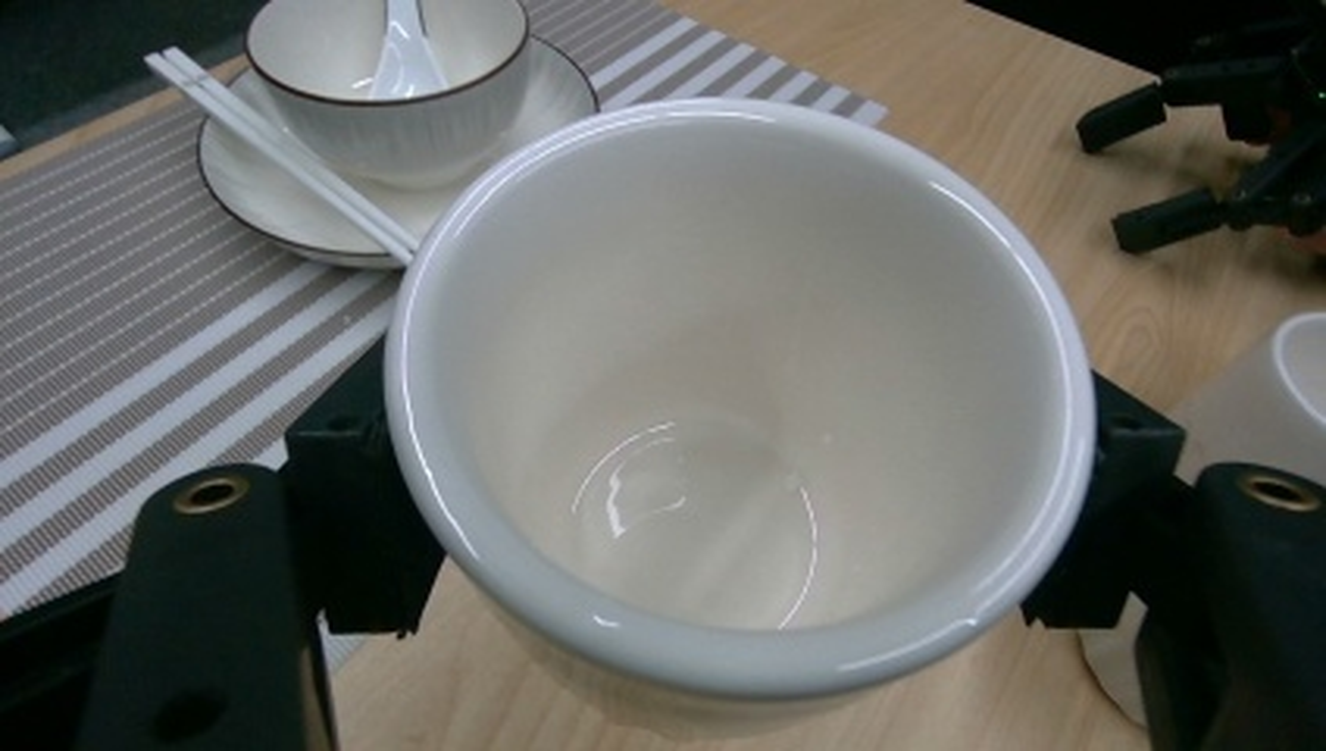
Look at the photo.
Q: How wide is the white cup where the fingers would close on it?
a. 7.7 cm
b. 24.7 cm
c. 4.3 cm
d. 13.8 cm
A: a.
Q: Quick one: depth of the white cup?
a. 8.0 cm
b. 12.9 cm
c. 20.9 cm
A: b.
